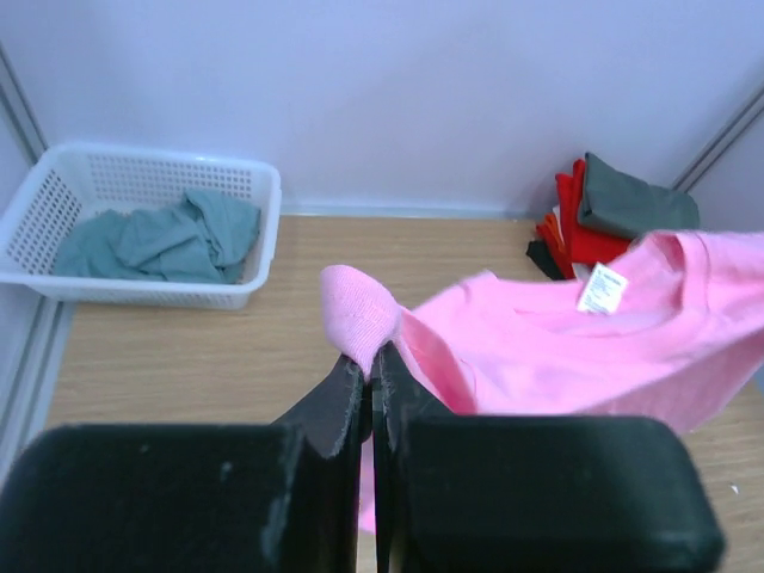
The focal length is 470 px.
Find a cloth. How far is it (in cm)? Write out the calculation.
Position in the image: (197, 239)
Edges: (73, 230), (255, 239)
Apparent size = √((255 − 73)² + (239 − 230)²) = 182 px
True size ≈ 28.2 cm
Depth = focal length × true size / apparent size = 470 × 28.2 / 182 = 72.8 cm
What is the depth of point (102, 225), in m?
0.728
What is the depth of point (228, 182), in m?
0.762
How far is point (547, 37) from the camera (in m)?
0.685
